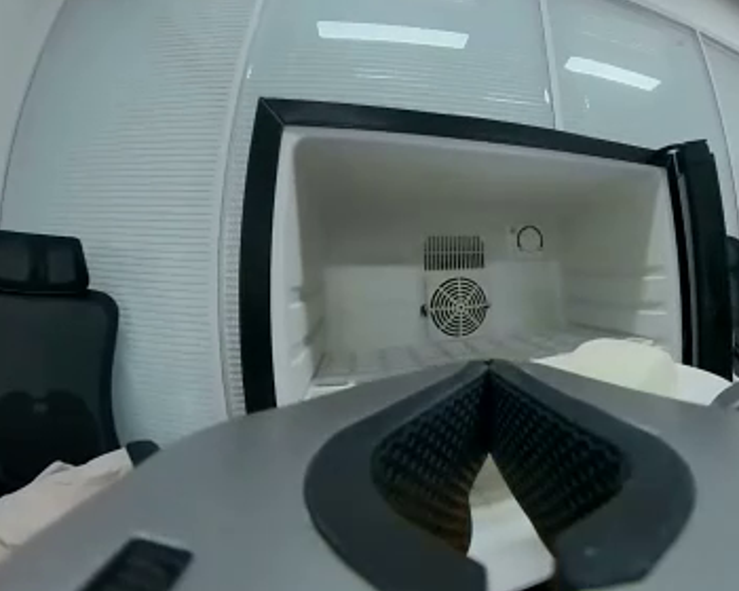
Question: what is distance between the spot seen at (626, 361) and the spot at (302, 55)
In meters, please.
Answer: 1.115 m

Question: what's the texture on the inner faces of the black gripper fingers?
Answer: small raised bumps in a grid

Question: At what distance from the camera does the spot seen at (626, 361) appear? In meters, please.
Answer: 0.136 m

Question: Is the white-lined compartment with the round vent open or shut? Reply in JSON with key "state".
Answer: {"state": "open"}

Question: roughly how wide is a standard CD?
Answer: about 12 cm across

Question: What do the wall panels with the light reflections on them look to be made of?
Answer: They look like glass, with slatted blinds showing behind.

